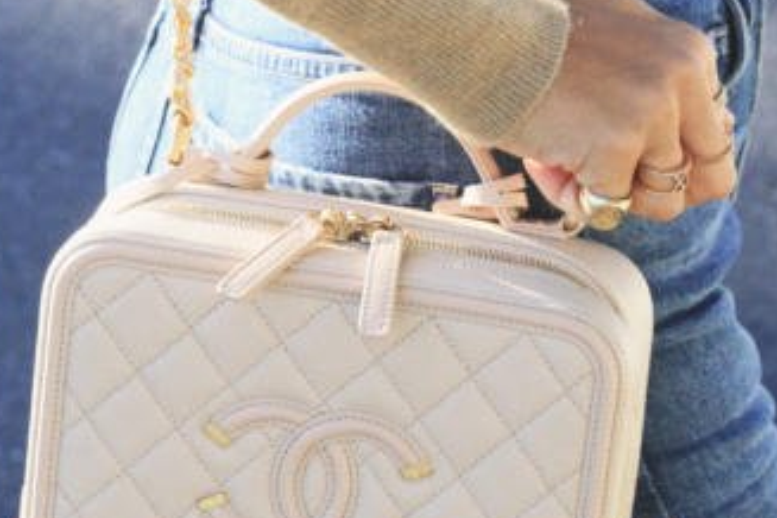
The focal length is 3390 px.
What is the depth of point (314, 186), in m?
1.28
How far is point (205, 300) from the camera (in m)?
1.24
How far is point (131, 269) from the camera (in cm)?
124.5
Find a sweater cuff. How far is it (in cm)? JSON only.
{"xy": [447, 24], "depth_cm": 118.1}
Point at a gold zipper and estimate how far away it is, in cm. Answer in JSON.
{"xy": [369, 224], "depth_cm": 123.6}
